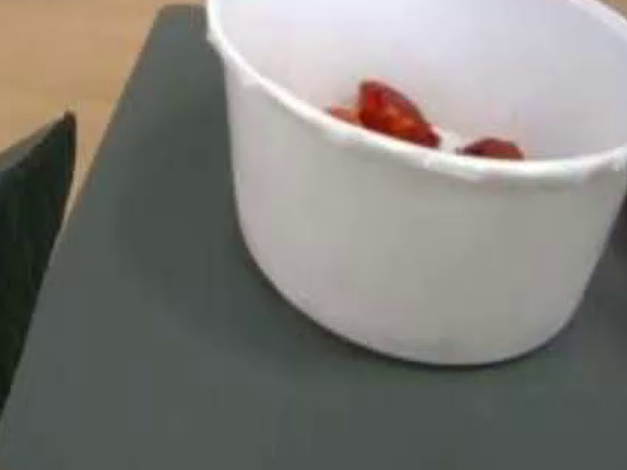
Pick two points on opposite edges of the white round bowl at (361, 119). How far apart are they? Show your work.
Real size ~ 17.5 cm
Edges: (220, 56), (609, 229)
Size in pixels = sqrt((609 - 220)**2 + (229 - 56)**2) = 426 px
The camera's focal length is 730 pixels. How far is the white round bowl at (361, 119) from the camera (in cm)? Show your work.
Distance from the camera = focal length * real size / size in pixels = 730 * 17.5 / 426 = 30.0 cm
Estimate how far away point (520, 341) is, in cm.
32.4
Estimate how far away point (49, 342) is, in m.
0.314
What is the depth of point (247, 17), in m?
0.389
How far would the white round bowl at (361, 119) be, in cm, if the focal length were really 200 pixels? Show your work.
Distance from the camera = focal length * real size / size in pixels = 200 * 17.5 / 426 = 8.2 cm
